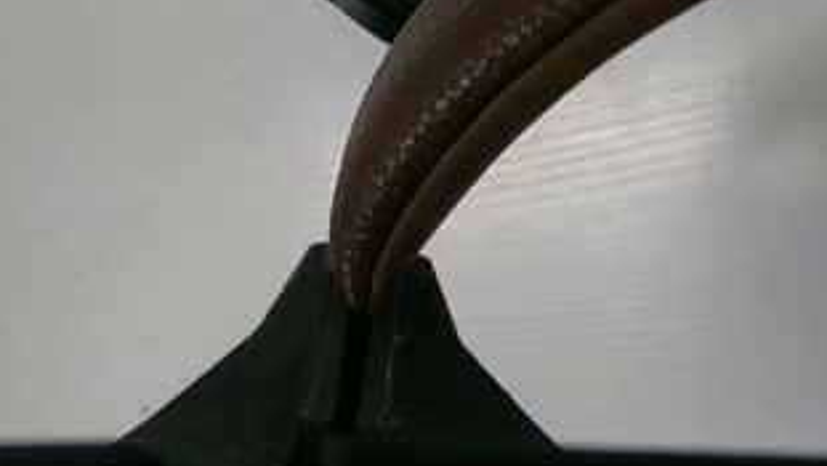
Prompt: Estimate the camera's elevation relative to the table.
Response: Around 39.0 cm.

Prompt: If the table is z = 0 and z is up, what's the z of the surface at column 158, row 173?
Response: Around 0.0 cm.

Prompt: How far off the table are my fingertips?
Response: Around 25.3 cm.

